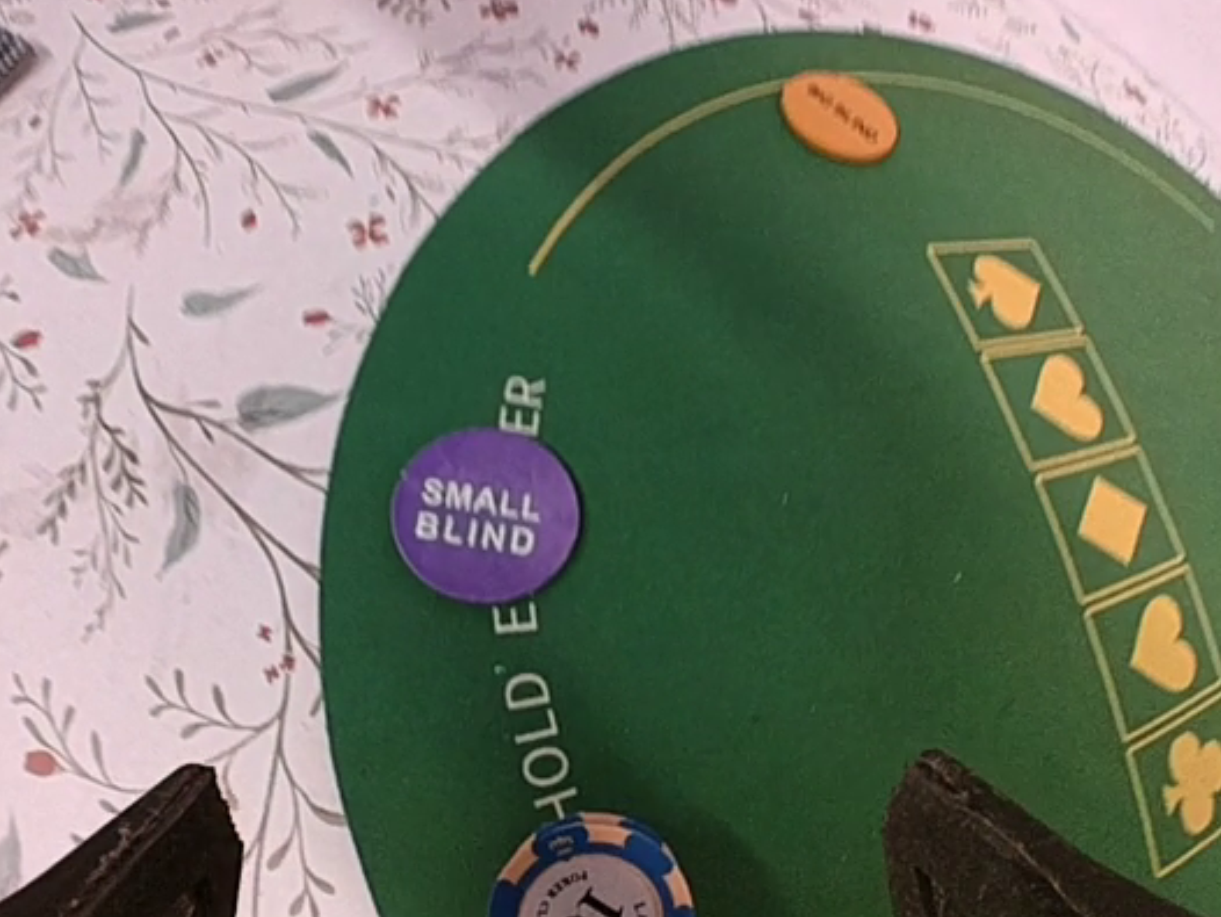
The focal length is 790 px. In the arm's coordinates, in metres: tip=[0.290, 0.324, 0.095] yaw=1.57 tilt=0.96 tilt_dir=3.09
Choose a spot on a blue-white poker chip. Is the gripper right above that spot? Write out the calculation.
Blue-white poker chip: at (590, 894)
Where the gripper would land: (536, 817)
Offset right in the image ~ 0.008 m
Offset up in the image ~ -0.016 m
Image right, in the arm's axes = (cos(yaw), sin(yaw)) = (cos(1.57), sin(1.57)) = (0.001, 1.000)
Image up, in the arm's axes = (-sin(yaw), cos(yaw)) = (-1.000, 0.001)
Move = offset right * image right + offset up * image up = 0.008 * (0.001, 1.000) + (-0.016) * (-1.000, 0.001) = (0.016, 0.008) m
New position = tip + move = (0.290, 0.324) + (0.016, 0.008) = (0.306, 0.332) m
Length of the move = sqrt(0.016**2 + 0.008**2) = 0.018 m
Lined up (within 0.02 m)? 0.018 < 0.02, so yes
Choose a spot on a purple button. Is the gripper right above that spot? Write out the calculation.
Purple button: at (483, 500)
Where the gripper would land: (536, 817)
Offset right in the image ~ -0.013 m
Offset up in the image ~ 0.077 m
Image right, in the arm's axes = (cos(yaw), sin(yaw)) = (cos(1.57), sin(1.57)) = (0.001, 1.000)
Image up, in the arm's axes = (-sin(yaw), cos(yaw)) = (-1.000, 0.001)
Move = offset right * image right + offset up * image up = -0.013 * (0.001, 1.000) + 0.077 * (-1.000, 0.001) = (-0.077, -0.013) m
New position = tip + move = (0.290, 0.324) + (-0.077, -0.013) = (0.213, 0.311) m
Length of the move = sqrt((-0.077)**2 + (-0.013)**2) = 0.078 m
Lined up (within 0.02 m)? 0.078 >= 0.02, so no
